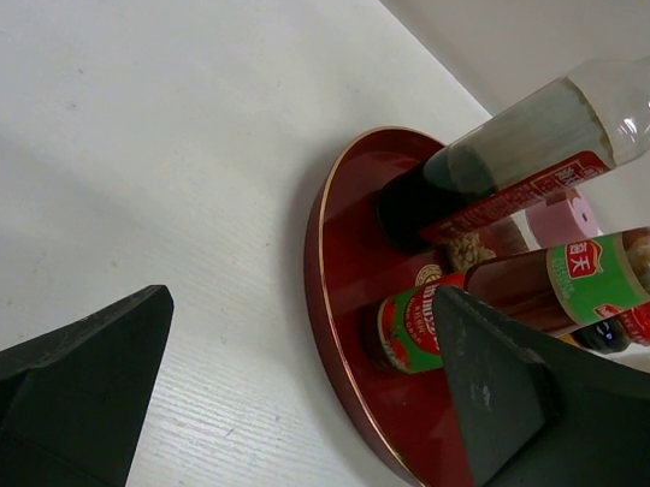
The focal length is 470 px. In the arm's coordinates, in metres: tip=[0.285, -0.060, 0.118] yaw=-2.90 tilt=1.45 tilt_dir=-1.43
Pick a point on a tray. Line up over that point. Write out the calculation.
Tray: pixel (402, 414)
Spot straight below the gripper: (157, 367)
Offset right in the image ≈ 0.165 m
Offset up in the image ≈ -0.004 m
Image right, in the arm's axes = (cos(yaw), sin(yaw)) = (cos(-2.90), sin(-2.90)) = (-0.971, -0.239)
Image up, in the arm's axes = (-sin(yaw), cos(yaw)) = (0.239, -0.971)
Move = offset right × image right + offset up × image up = 0.165 × (-0.971, -0.239) + (-0.004) × (0.239, -0.971) = (-0.161, -0.036) m
Goal = tip + move = (0.285, -0.060) + (-0.161, -0.036) = (0.124, -0.096) m
Length of the move = √((-0.161)² + (-0.036)²) = 0.165 m
Lined up to begin with (within 0.02 m)? 0.165 ≥ 0.02, so no
